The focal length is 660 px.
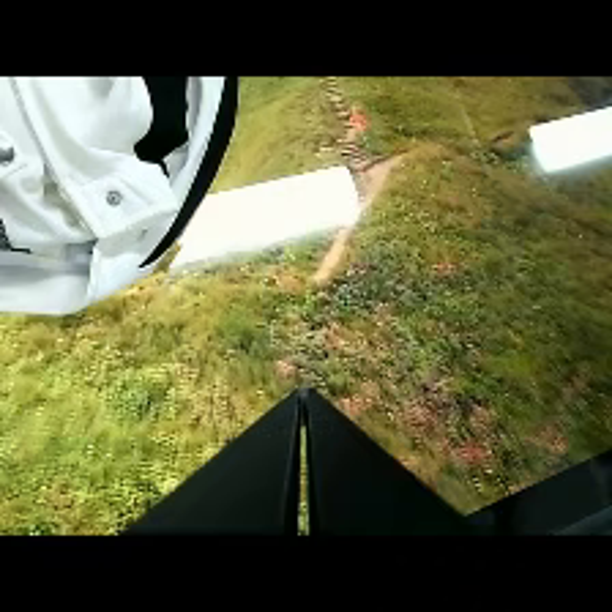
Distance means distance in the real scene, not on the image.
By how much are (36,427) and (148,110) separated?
241 millimetres

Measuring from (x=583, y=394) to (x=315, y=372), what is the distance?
23.8 cm

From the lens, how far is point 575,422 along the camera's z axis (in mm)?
552

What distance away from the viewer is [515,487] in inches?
20.76

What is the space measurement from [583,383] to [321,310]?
23.9 centimetres

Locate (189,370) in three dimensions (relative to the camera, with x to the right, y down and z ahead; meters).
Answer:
(-0.070, 0.039, 0.483)

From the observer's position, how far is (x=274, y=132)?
1.800 ft

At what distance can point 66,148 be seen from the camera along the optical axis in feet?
1.48

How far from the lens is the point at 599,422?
21.96 inches

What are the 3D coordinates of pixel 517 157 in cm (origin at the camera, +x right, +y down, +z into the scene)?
(21.3, -14.7, 60.2)

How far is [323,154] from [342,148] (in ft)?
0.06

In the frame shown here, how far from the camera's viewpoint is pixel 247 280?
51.1 centimetres

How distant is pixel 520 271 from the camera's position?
1.879ft

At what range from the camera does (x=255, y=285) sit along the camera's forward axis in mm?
512

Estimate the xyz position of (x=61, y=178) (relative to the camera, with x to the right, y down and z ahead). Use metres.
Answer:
(-0.153, -0.094, 0.449)

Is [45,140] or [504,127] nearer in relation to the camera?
[45,140]

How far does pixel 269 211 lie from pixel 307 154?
0.06 m

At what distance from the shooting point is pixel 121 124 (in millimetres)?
475

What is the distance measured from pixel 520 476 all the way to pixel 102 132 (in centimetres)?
41.7
